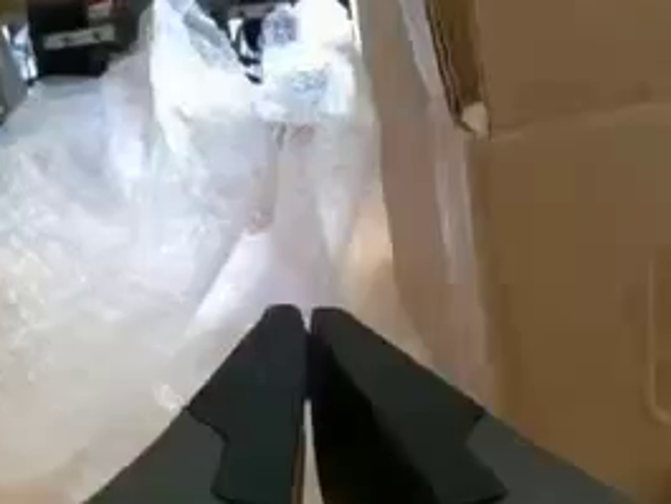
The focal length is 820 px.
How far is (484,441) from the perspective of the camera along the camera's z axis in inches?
2.81

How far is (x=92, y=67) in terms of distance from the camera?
20.36 inches

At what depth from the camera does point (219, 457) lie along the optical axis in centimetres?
6.6

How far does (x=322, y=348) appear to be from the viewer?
9.4cm

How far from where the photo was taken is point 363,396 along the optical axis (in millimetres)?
80

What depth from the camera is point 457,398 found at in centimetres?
8.0

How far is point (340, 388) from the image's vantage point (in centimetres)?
8.6
